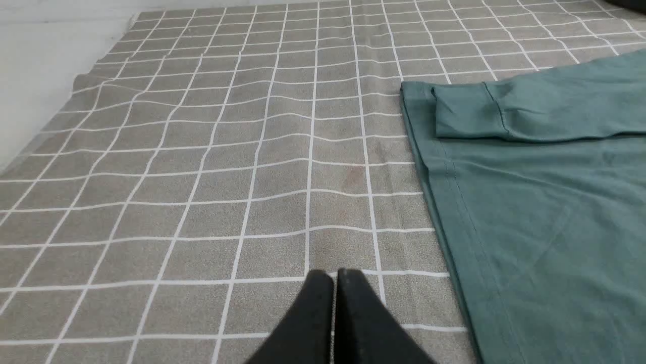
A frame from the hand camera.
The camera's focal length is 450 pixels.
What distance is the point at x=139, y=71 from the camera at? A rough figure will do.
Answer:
0.56 meters
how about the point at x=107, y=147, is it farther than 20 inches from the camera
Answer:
no
